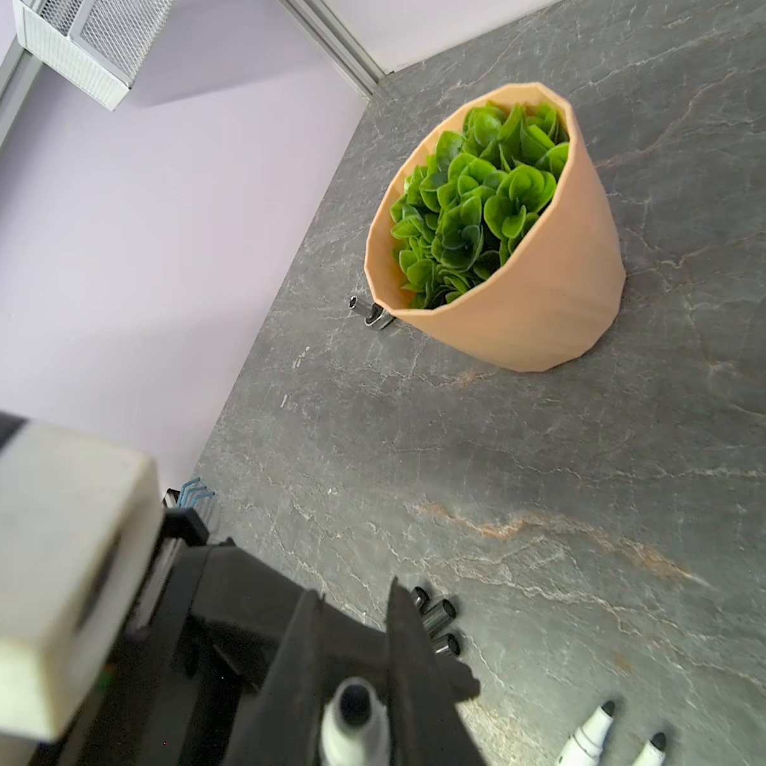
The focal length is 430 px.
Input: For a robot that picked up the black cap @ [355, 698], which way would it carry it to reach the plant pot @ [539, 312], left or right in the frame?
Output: right
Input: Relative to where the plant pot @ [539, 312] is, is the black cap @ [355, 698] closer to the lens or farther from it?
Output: closer
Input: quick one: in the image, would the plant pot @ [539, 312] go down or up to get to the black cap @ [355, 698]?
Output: down
